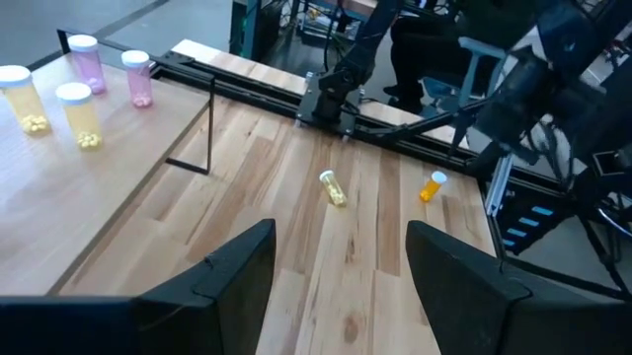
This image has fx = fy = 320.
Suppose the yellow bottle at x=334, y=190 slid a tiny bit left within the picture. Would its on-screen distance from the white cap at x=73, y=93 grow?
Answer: No
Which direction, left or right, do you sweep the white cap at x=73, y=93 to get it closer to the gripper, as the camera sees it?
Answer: Right
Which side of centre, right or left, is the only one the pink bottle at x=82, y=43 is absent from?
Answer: Right
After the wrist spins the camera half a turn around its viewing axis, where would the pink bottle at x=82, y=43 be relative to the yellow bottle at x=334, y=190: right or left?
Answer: Right
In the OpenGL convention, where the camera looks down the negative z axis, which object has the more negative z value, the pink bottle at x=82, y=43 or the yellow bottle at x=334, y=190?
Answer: The yellow bottle
